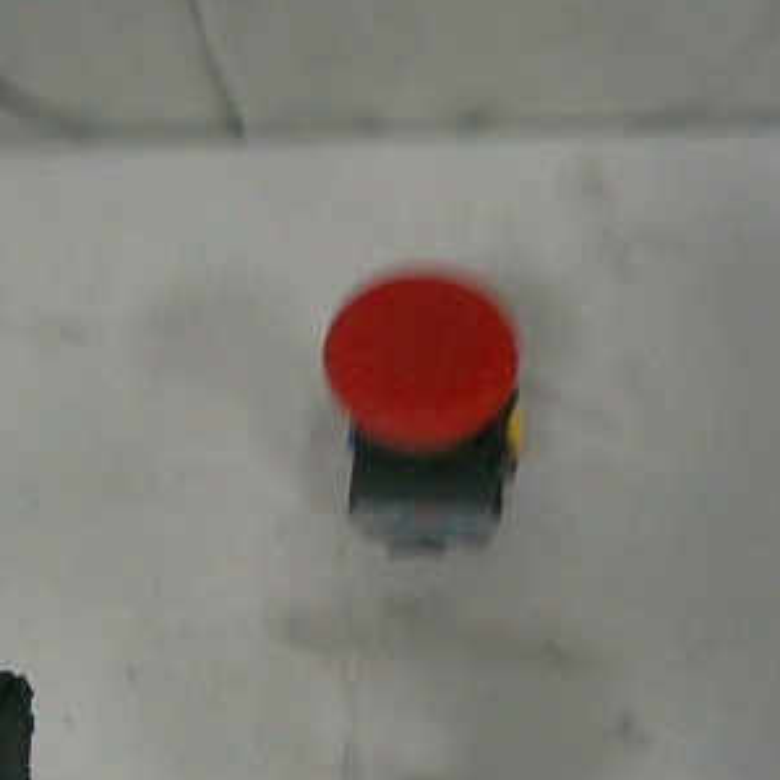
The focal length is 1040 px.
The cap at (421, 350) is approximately 37 mm in width.
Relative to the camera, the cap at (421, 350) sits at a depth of 202 mm.
